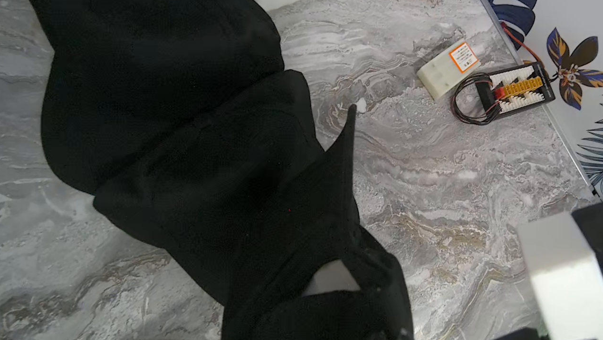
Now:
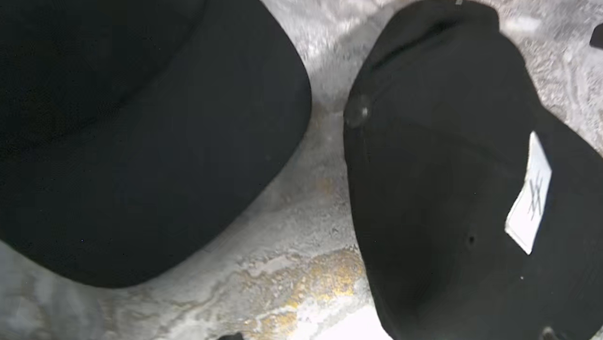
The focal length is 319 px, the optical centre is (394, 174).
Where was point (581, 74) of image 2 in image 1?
[497, 203]
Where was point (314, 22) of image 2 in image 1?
[360, 174]
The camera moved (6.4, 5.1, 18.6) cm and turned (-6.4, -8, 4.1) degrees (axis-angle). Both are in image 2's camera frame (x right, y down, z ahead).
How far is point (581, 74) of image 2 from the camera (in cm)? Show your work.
Same point in image 1: (497, 203)
Lens distortion: small, but non-square pixels can throw off triangulation
Depth ≈ 25.8 cm
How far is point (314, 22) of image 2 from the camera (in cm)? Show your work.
Same point in image 1: (360, 174)
Lens distortion: small, but non-square pixels can throw off triangulation
Depth ≈ 21.2 cm
